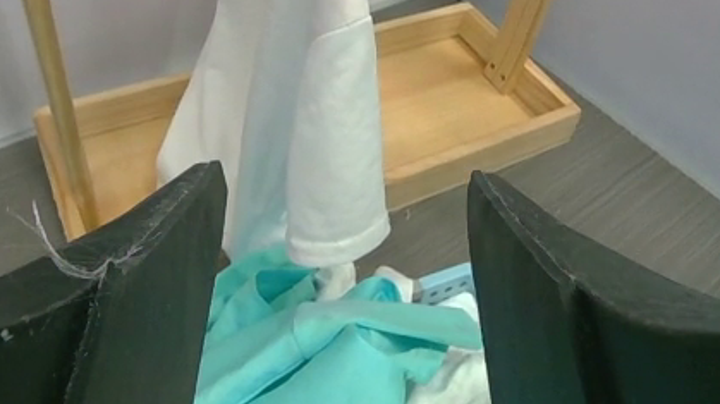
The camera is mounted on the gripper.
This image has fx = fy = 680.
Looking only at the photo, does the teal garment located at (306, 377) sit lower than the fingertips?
Yes.
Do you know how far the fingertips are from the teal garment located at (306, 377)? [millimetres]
I estimate 287 millimetres.
